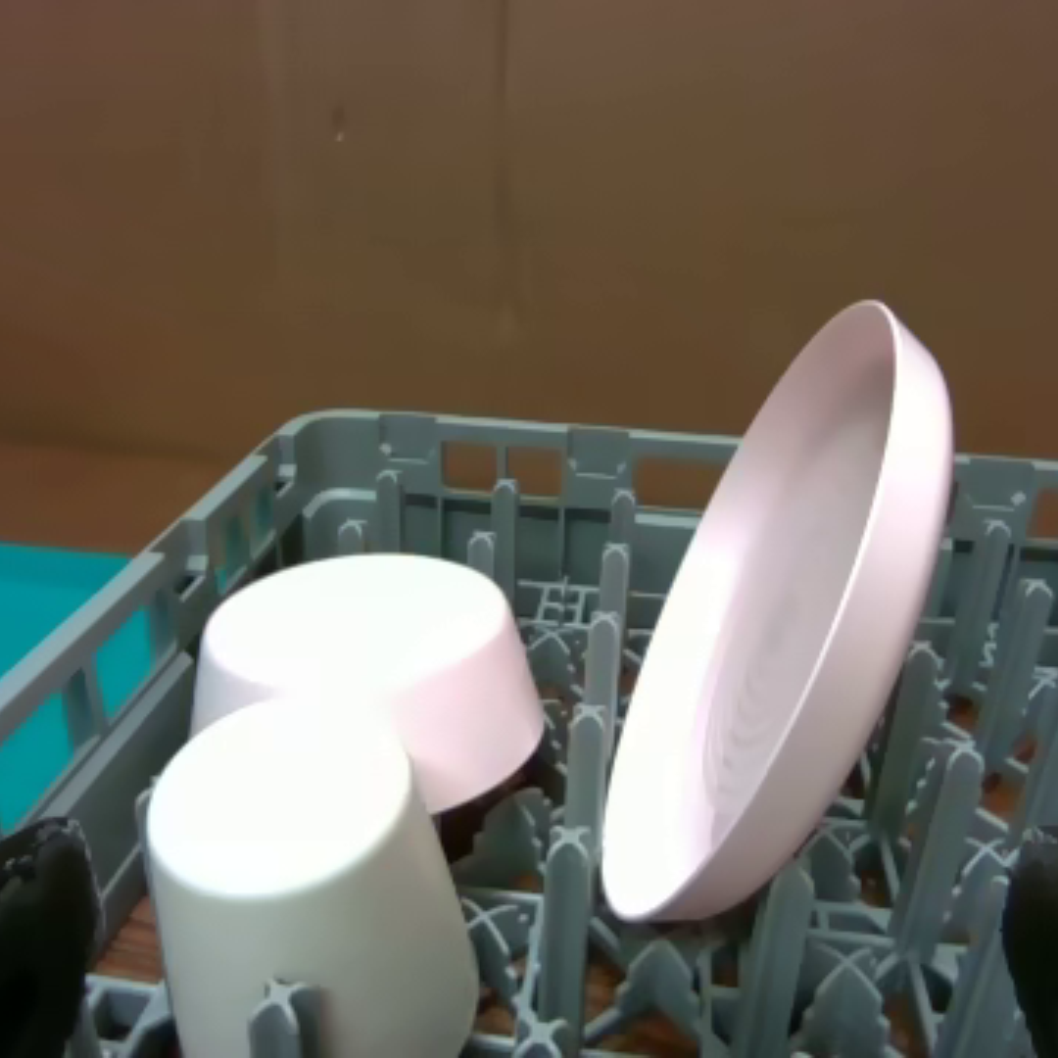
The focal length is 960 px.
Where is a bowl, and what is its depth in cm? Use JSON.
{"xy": [377, 677], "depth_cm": 27.9}
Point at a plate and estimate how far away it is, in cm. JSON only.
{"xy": [774, 615], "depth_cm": 32.3}
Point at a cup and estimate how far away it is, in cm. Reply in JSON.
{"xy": [307, 880], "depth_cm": 19.1}
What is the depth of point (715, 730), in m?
0.33
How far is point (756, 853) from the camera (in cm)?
20.4
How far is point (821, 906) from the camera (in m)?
0.31
